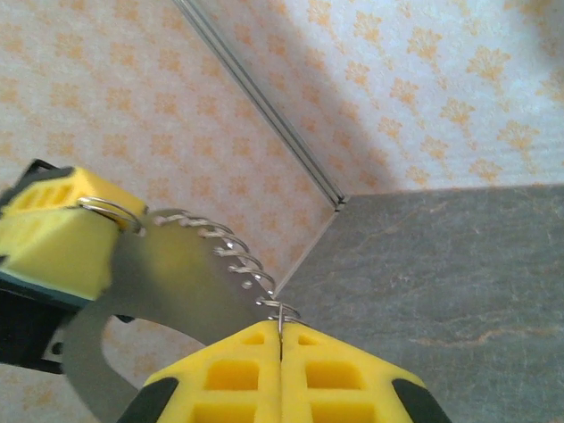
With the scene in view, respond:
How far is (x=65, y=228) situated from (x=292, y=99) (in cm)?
74.4

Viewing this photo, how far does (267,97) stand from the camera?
33.77 inches

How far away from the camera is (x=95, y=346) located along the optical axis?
14.9 centimetres

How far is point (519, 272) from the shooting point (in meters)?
0.47

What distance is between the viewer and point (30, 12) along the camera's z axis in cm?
63.0

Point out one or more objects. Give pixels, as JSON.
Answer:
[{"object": "keyring", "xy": [173, 283]}]

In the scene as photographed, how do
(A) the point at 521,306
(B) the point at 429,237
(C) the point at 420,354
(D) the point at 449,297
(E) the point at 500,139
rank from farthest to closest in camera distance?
(B) the point at 429,237, (E) the point at 500,139, (D) the point at 449,297, (C) the point at 420,354, (A) the point at 521,306

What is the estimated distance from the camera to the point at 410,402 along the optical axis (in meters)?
0.06

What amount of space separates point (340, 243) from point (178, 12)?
0.63 meters

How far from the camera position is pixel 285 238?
91.9cm

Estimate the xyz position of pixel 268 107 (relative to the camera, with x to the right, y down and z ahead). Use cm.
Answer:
(-3.4, -25.8, 86.2)

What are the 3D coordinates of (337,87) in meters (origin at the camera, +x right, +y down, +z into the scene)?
(0.111, -0.248, 0.690)

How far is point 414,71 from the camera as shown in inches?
21.88

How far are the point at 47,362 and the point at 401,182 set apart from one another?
73.1cm

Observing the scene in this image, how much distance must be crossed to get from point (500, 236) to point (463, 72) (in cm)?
25.4

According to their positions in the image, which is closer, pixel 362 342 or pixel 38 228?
pixel 38 228

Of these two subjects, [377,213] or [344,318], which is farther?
[377,213]

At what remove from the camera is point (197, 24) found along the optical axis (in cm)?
77.2
